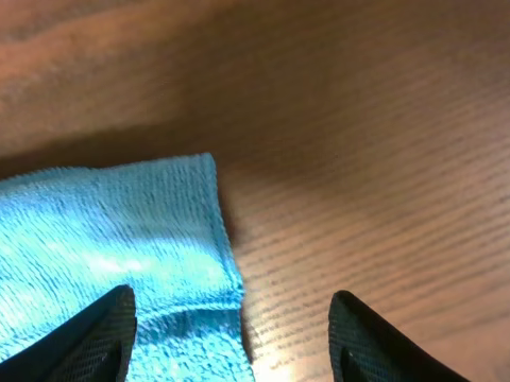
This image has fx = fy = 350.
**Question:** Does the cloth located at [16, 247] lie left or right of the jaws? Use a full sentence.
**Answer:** The cloth lies to the gripper's left.

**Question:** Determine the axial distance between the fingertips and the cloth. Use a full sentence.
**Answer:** The forward distance from the fingertips along the gripper's axis to the cloth is 2.8 cm.

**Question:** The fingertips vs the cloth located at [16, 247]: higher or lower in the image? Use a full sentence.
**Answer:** The fingertips are lower in the image.

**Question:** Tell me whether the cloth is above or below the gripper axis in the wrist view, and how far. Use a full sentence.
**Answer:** To line the gripper up with the cloth in its own frame, it must move 0.3 cm up.

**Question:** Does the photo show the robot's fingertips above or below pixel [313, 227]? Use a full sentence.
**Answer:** In the photo, the robot's fingertips are below pixel [313, 227].

